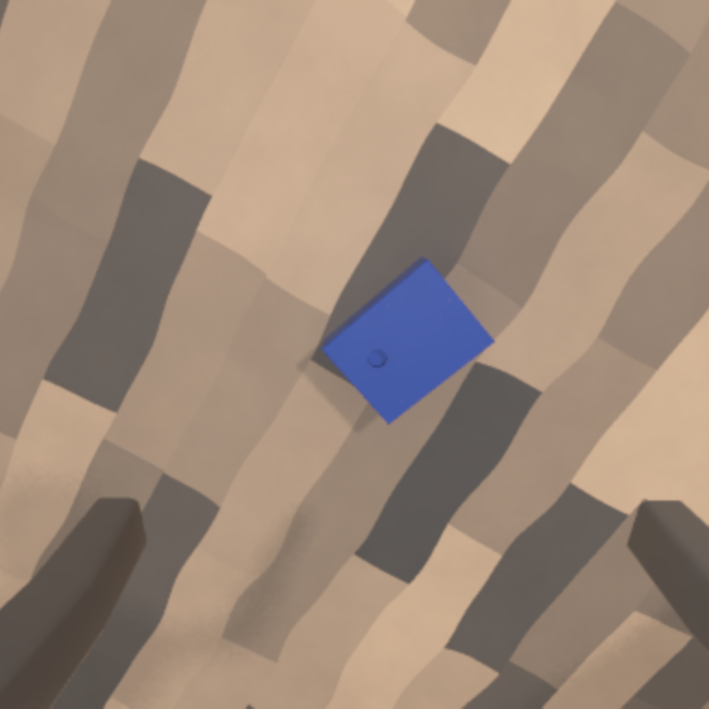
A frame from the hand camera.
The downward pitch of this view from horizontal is 76°.
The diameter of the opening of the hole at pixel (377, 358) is 0.9 centimetres.
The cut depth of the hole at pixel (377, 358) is 0.3 centimetres.
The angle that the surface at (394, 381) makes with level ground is 0°.
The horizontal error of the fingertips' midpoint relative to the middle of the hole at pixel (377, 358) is 0.5 centimetres.
